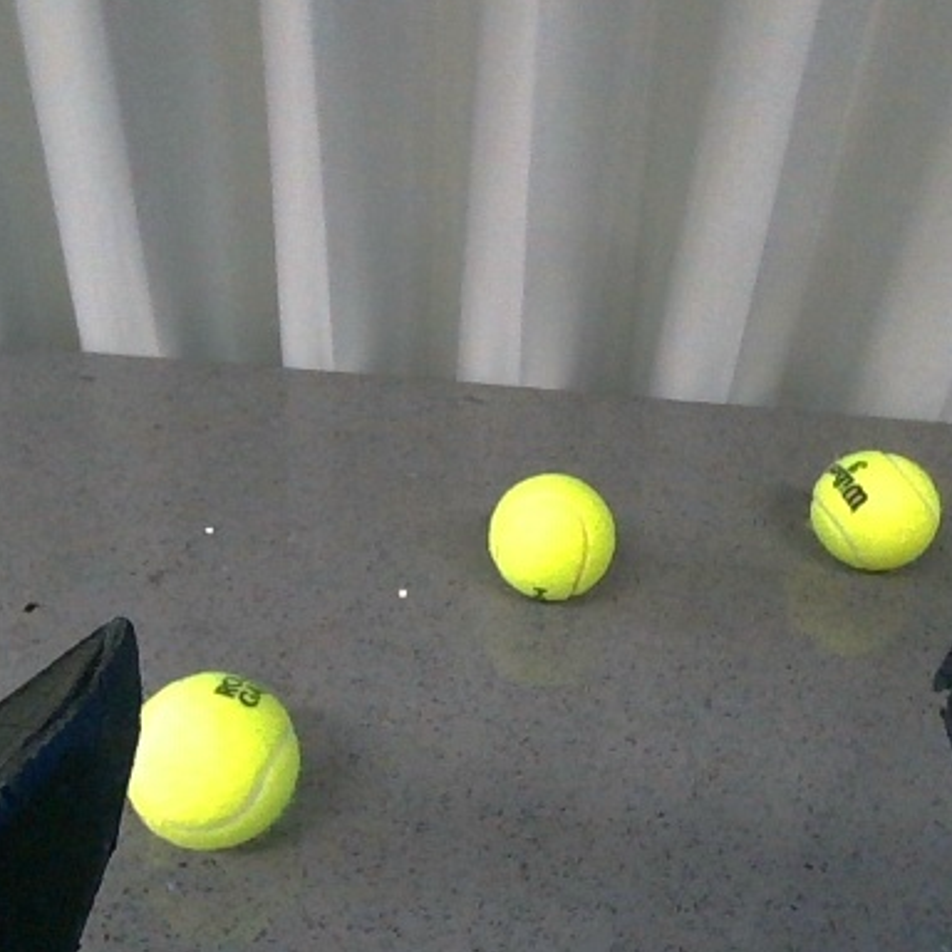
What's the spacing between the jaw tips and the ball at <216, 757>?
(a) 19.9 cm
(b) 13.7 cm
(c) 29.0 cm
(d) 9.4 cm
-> (c)
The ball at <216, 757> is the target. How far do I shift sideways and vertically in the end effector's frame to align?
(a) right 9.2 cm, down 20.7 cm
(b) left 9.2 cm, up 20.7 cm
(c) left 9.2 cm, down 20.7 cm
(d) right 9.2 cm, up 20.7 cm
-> (c)
